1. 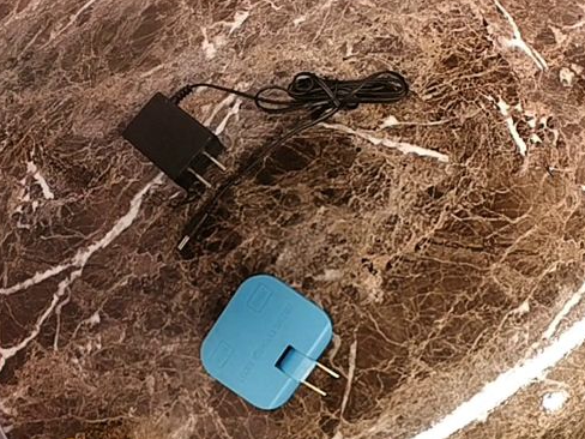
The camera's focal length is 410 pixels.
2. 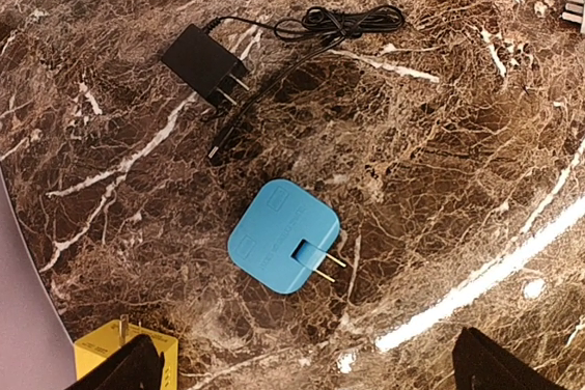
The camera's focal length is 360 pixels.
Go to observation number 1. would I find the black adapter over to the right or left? Left
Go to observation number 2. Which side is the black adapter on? Left
